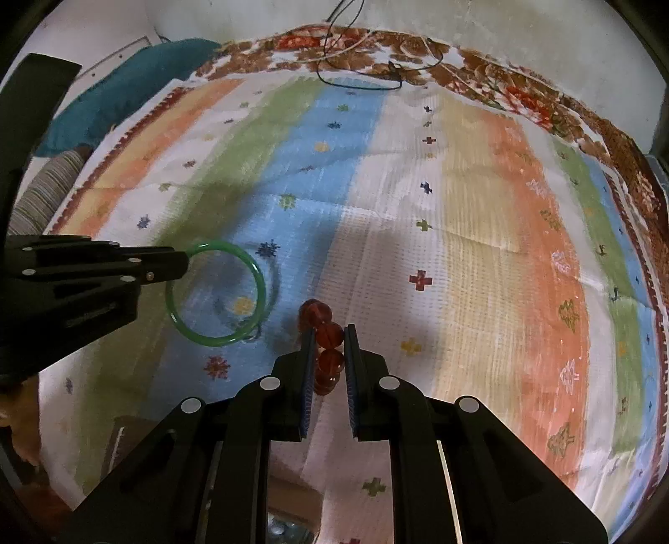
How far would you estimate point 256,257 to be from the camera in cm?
23.4

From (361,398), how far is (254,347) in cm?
13.8

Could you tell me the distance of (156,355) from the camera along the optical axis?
0.183 m

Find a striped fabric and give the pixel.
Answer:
[38,197]

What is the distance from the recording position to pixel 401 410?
0.066 m

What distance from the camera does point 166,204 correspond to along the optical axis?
272 mm

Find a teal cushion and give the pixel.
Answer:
(126, 92)

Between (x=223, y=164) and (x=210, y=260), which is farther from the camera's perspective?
(x=223, y=164)

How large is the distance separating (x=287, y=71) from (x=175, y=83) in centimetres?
36.9

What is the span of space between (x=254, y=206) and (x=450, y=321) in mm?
224

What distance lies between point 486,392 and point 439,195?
207mm

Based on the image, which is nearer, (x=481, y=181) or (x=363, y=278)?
(x=363, y=278)

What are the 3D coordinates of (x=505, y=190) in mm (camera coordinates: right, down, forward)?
(228, -111, 273)

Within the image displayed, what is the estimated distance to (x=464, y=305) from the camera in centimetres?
20.1

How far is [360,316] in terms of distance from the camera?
0.660 ft

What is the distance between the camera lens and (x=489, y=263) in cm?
22.0

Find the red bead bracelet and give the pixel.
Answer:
(328, 335)

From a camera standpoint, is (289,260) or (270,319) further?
(289,260)

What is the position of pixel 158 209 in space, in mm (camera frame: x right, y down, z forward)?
(-226, -83, 269)

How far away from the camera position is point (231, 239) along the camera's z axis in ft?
0.799
